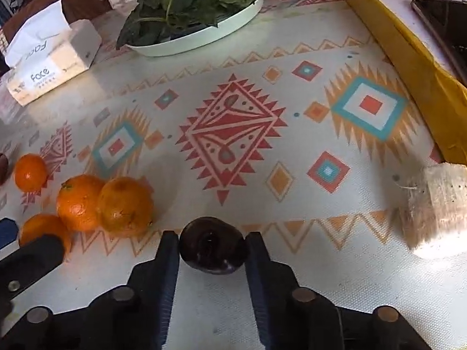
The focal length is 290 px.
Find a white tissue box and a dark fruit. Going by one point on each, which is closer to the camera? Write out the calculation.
White tissue box: pixel (56, 59), depth: about 32.3 cm
Dark fruit: pixel (211, 246), depth: about 11.2 cm
Depths: 11.2 < 32.3
Closer: dark fruit
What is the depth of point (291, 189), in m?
0.14
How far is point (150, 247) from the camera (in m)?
0.15
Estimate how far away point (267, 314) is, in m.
0.07
